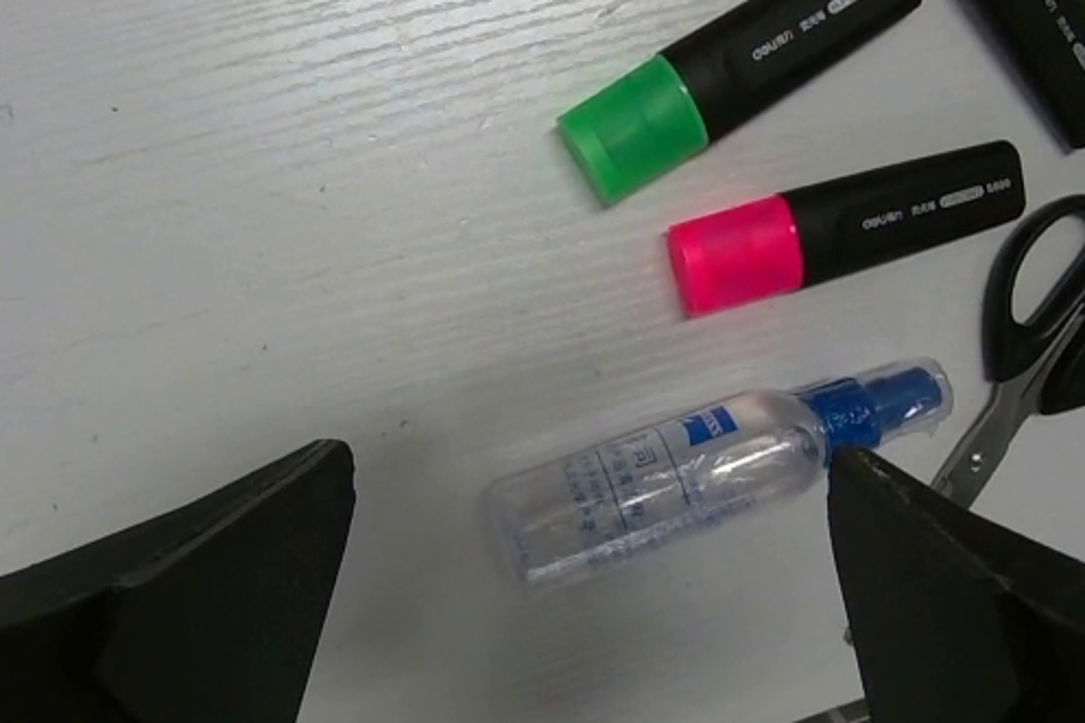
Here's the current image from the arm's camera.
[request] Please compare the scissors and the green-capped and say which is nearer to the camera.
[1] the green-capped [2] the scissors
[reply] [1]
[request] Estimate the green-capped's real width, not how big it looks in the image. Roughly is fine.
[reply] 3 cm
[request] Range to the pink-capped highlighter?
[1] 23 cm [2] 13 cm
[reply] [1]
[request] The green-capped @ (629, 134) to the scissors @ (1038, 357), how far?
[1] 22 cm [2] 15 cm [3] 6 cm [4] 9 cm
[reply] [2]
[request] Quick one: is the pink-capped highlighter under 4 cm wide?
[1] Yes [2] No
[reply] [1]
